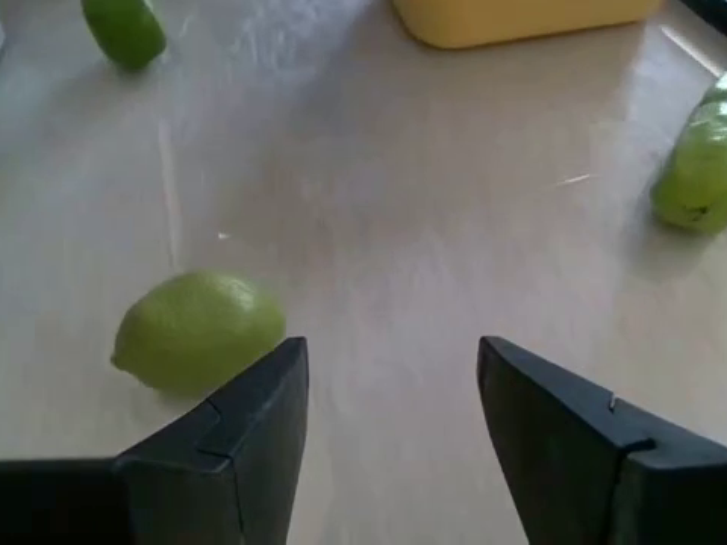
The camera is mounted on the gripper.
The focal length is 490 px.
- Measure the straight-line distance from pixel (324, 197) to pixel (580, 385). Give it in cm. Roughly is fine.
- 19 cm.
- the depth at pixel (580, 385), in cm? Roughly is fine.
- 8 cm.
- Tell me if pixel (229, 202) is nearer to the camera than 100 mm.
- No.
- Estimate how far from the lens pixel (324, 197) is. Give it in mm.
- 254 mm.
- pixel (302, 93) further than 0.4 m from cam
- No.
